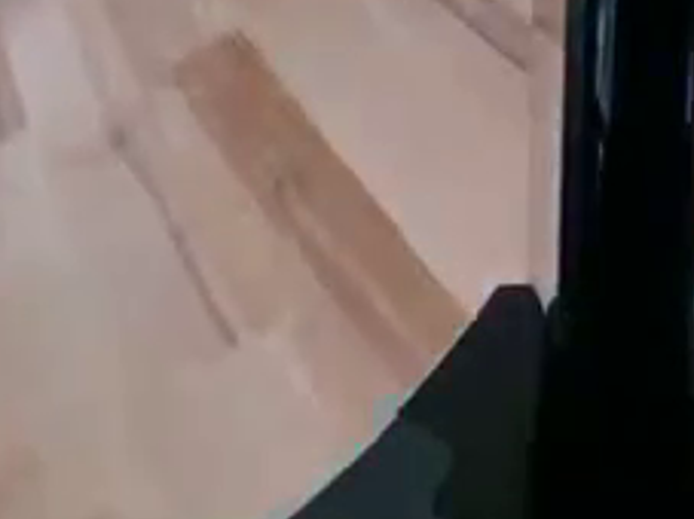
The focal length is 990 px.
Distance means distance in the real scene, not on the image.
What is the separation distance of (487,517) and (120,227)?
306mm

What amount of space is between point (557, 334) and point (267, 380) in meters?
0.209

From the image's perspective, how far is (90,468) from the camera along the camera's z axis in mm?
281

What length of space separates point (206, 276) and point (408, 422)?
0.830 ft

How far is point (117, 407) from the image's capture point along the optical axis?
29.3 cm

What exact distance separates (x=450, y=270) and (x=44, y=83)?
23.2 centimetres

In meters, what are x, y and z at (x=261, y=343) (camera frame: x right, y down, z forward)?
(-0.023, 0.023, 0.292)

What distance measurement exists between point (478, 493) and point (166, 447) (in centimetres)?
22.6

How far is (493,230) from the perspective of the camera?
0.961ft

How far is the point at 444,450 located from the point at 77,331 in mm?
269

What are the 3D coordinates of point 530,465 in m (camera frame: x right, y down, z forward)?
(0.013, 0.014, 0.066)

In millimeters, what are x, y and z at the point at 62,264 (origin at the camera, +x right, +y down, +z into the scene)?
(-92, 0, 346)

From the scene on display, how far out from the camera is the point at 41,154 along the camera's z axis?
1.311 ft

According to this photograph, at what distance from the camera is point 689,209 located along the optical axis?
72 millimetres

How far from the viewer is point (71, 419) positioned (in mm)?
296

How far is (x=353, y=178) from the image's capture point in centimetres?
33.0

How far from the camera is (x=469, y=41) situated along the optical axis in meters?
0.365

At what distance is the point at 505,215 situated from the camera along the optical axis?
11.67 inches
